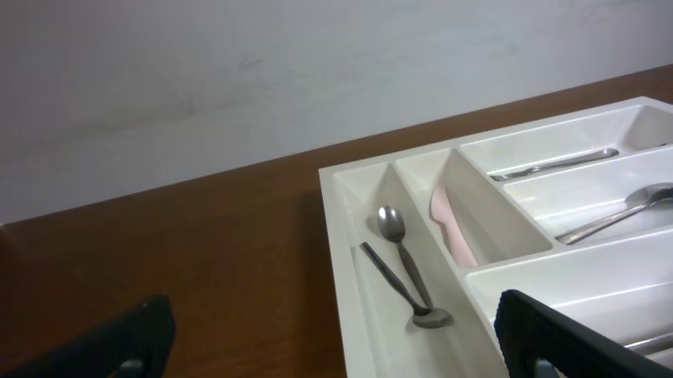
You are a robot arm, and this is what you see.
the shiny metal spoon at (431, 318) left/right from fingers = Right 0.075 m
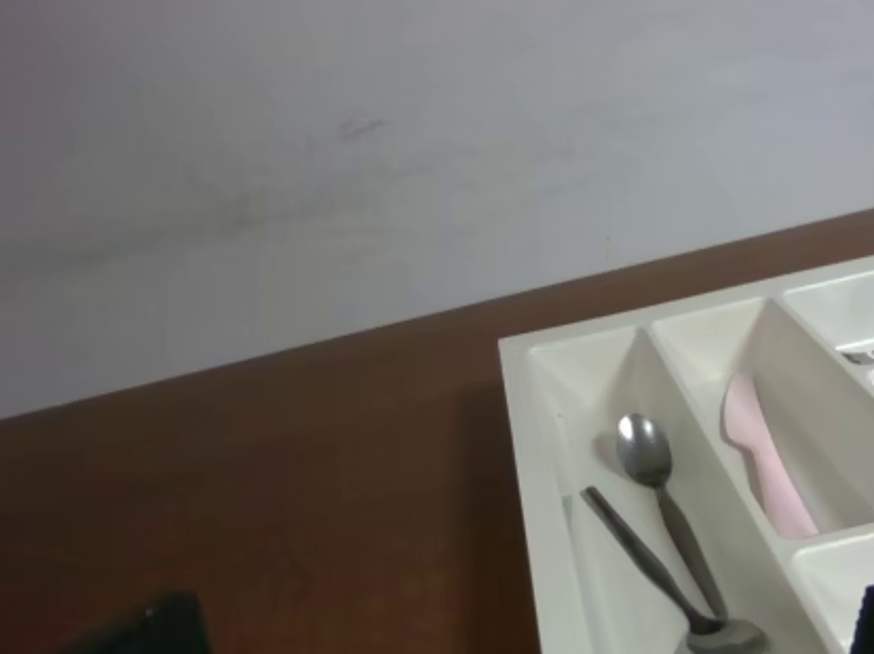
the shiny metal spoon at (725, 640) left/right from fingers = Right 0.075 m
